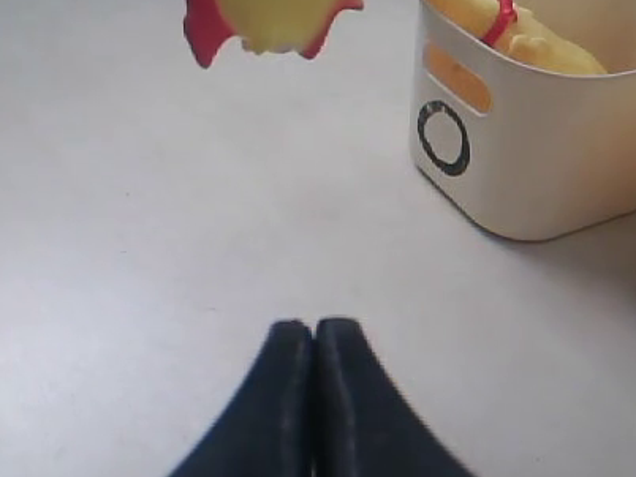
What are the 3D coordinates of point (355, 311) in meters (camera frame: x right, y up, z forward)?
(0.024, -0.047, 0.503)

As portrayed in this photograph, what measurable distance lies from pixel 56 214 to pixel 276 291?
0.583 ft

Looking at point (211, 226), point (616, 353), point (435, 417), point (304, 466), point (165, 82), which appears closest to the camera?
point (304, 466)

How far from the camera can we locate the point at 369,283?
20.60 inches

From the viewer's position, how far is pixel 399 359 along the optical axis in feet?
1.561

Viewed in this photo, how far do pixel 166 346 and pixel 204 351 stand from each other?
0.023 meters

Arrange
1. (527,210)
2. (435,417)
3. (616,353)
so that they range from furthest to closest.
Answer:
(527,210), (616,353), (435,417)

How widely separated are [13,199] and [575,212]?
0.399 m

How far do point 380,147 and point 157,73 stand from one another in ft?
0.766

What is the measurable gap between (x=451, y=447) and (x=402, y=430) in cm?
36.2

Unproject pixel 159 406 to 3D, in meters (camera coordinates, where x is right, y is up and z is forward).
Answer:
(-0.088, -0.093, 0.444)

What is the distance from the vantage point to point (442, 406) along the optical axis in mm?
451

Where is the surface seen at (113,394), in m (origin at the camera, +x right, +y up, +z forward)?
(-0.115, -0.087, 0.449)

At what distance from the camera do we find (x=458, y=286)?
0.524m

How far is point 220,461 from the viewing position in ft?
0.265

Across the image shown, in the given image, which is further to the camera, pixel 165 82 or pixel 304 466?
pixel 165 82

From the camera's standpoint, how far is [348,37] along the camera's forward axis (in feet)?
2.631

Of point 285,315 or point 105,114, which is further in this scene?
point 105,114

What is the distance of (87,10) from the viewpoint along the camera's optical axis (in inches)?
32.46

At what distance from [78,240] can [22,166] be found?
106 millimetres

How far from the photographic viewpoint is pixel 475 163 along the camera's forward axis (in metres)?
0.545

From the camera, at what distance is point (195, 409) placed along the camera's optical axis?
0.443 metres
